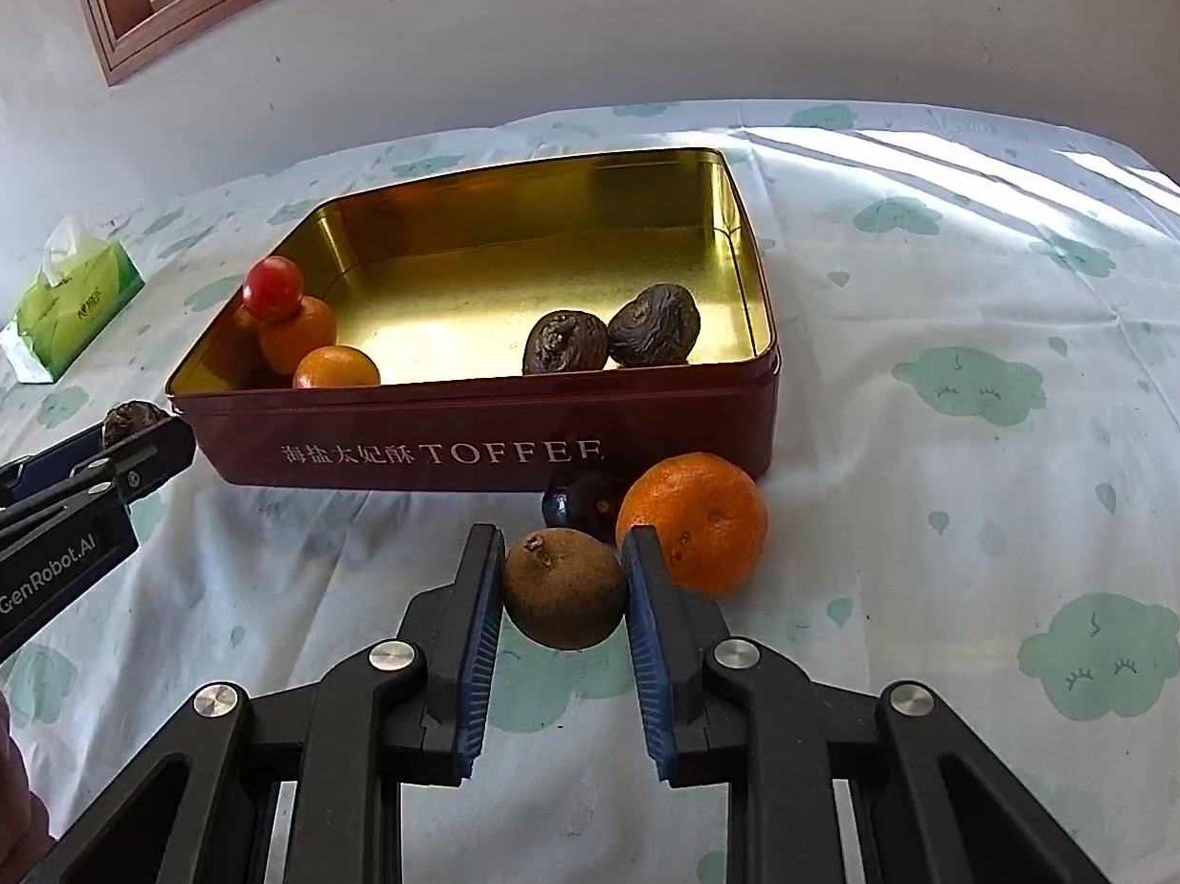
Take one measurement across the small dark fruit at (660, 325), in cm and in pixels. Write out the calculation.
True span ≈ 3.6 cm
Edges: (608, 325), (700, 325)
Span in the image = 700 − 608 = 92 px
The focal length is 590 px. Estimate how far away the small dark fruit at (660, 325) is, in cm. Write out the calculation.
Distance from the camera = focal length × true span / span in the image = 590 × 3.6 / 92 = 23.1 cm
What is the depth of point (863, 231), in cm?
28.9
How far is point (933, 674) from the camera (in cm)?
12.4
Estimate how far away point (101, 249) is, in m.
0.39
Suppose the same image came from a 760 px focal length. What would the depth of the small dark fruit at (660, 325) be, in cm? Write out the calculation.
Distance from the camera = focal length × true span / span in the image = 760 × 3.6 / 92 = 29.7 cm
